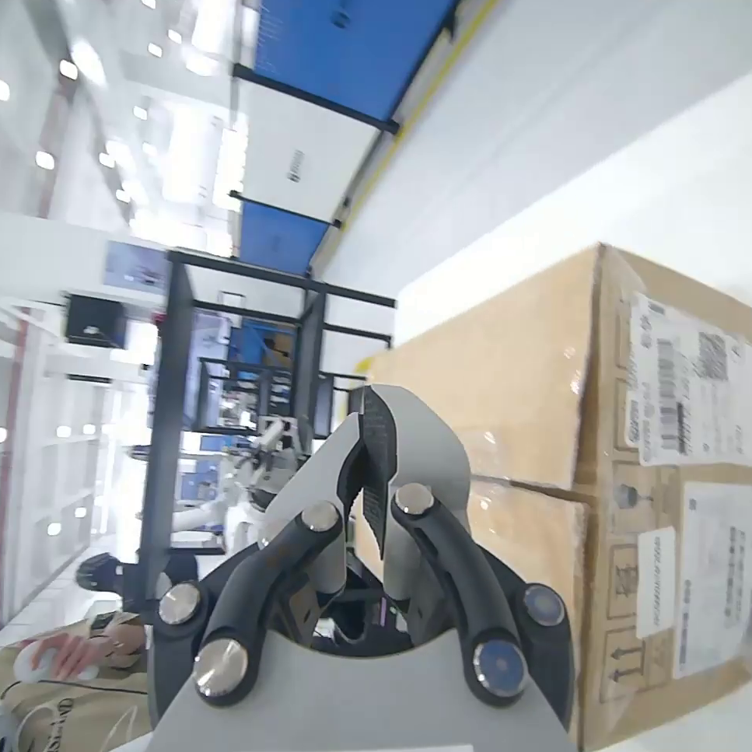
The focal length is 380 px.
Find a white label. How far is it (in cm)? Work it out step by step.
Location: (726, 521)
Edges: (718, 664), (728, 484)
Size in pixels = √((728 - 718)² + (664 - 484)²) = 180 px
True size ≈ 10.2 cm
Depth = focal length × true size / size in pixels = 380 × 10.2 / 180 = 21.5 cm
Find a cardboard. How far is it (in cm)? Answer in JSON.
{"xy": [526, 376], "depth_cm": 20.7}
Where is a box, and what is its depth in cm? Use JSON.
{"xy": [605, 395], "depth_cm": 17.2}
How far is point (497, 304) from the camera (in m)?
0.249
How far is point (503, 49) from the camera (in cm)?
168.9
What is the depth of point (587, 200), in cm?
38.8
